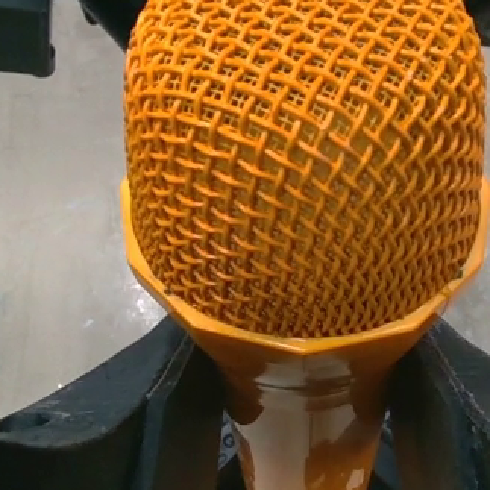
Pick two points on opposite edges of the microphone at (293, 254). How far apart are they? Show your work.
True size ≈ 5.3 cm
Endpoints: (128, 254), (483, 254)
Size in the image = 483 − 128 = 355 px
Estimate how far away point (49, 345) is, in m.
0.443
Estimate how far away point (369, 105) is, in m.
0.079
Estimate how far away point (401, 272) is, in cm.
9.0
